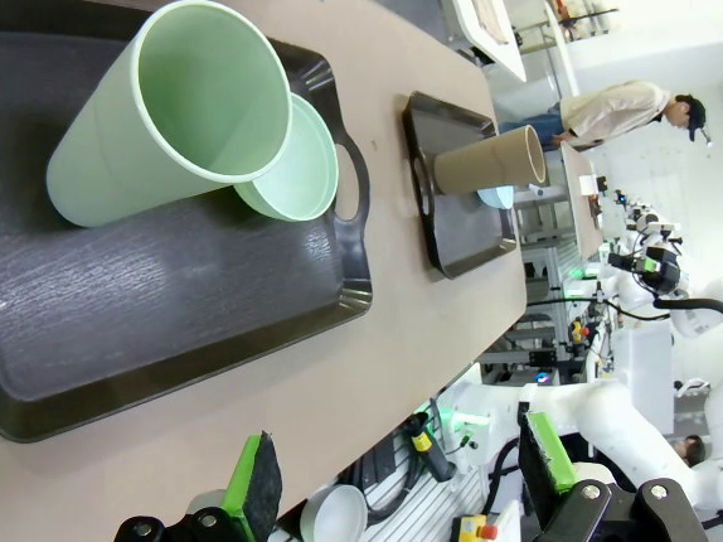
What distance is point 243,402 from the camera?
37.2 centimetres

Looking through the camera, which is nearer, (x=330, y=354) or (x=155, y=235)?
(x=155, y=235)

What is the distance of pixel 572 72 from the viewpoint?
3.124 meters

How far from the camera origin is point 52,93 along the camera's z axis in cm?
25.0

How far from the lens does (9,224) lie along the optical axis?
8.87 inches

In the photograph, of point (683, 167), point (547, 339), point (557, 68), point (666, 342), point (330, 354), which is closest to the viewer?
point (330, 354)

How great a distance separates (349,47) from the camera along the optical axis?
0.561 metres

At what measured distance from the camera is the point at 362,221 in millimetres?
503

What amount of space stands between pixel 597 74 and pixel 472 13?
317.2 centimetres

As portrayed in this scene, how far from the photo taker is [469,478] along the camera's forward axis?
1042 millimetres

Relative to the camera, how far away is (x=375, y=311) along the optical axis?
545mm

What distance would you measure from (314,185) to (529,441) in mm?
331

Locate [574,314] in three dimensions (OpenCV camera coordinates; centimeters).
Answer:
(113.4, 23.2, 225.5)

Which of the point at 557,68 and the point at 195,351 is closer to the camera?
the point at 195,351

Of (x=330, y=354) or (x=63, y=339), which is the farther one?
(x=330, y=354)

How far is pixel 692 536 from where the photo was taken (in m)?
0.063

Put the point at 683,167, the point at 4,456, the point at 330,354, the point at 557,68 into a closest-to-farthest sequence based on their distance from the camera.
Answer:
the point at 4,456 < the point at 330,354 < the point at 557,68 < the point at 683,167

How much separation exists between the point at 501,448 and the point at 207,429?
81.5 centimetres

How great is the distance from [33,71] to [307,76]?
29.7 cm

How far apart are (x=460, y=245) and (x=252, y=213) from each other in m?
0.447

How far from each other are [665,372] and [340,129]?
8.028ft

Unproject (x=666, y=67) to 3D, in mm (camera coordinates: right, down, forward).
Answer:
(2735, -1827, 3183)

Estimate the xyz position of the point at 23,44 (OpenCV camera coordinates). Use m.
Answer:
(-0.236, -0.157, 0.228)
